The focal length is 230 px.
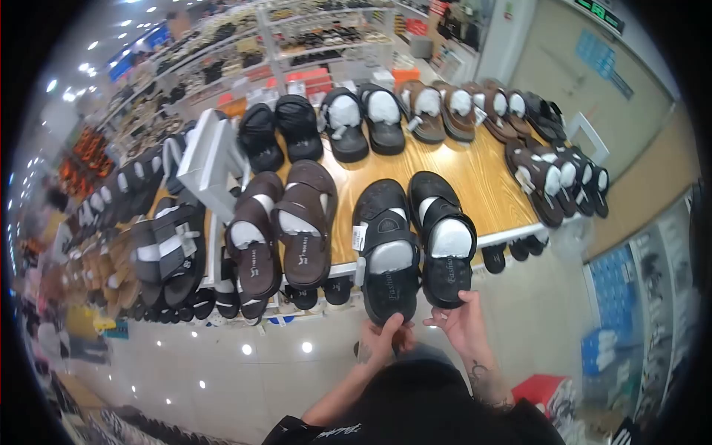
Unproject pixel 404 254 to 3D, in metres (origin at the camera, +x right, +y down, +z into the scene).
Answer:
(0.071, 0.028, 0.339)

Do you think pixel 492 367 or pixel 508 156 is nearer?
pixel 492 367

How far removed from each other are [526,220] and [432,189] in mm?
262

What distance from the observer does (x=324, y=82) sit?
5.900 feet

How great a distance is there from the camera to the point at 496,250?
76.9 centimetres

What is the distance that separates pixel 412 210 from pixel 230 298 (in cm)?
64.3

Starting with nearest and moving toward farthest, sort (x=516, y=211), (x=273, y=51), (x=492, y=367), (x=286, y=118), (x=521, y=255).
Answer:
(x=492, y=367)
(x=516, y=211)
(x=286, y=118)
(x=521, y=255)
(x=273, y=51)

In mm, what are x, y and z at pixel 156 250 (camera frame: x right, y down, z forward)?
(-411, 30, 335)

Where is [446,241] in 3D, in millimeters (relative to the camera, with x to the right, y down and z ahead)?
(141, 9, 343)

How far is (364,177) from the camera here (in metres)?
0.488

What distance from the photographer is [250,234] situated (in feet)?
1.240

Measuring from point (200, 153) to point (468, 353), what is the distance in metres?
0.613

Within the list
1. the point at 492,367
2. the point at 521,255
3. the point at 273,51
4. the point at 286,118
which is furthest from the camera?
the point at 273,51

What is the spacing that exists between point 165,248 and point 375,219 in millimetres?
410

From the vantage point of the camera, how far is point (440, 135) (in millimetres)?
496

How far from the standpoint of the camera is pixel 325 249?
15.41 inches

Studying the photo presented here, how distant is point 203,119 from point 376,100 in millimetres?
392

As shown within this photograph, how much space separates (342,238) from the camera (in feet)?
1.446

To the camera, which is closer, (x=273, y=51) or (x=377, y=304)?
(x=377, y=304)

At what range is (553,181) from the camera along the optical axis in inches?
15.19

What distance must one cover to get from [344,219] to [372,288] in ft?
0.498

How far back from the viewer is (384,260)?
34.1 centimetres

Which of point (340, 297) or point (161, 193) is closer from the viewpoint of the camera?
point (161, 193)
